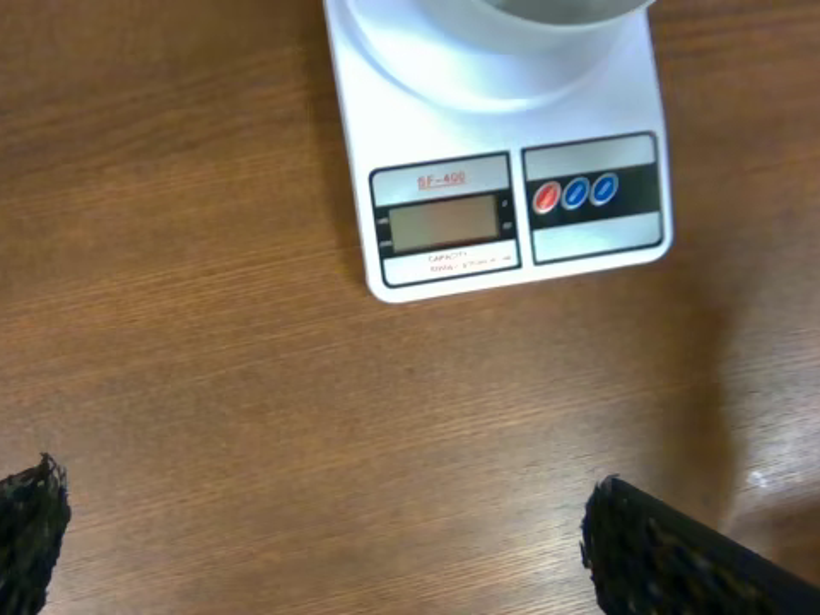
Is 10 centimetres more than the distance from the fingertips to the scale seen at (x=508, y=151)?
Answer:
No
